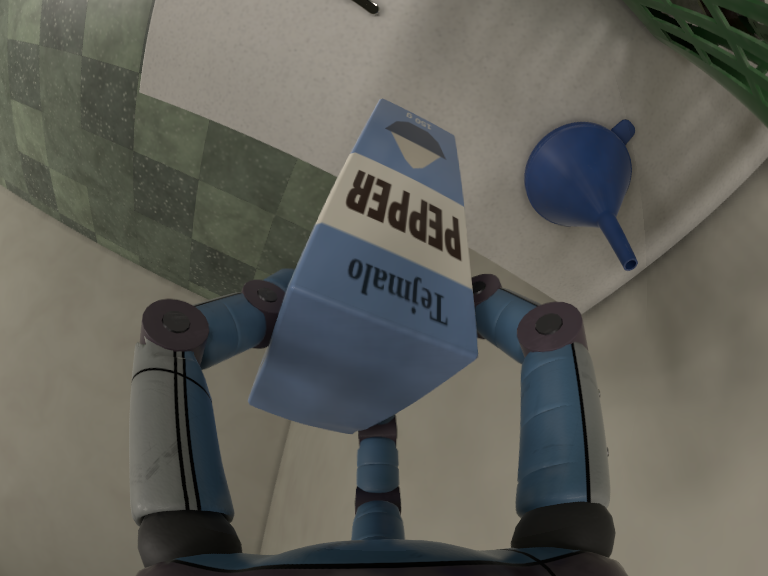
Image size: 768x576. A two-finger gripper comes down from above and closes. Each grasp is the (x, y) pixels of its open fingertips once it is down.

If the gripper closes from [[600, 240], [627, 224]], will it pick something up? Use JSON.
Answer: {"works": true}

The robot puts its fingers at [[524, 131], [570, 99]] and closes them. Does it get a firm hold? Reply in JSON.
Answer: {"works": false, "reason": "misses"}

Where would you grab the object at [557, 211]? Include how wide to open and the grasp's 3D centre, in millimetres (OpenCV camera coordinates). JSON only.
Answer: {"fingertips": [[583, 240], [640, 212]], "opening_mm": 51, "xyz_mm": [168, -45, 205]}

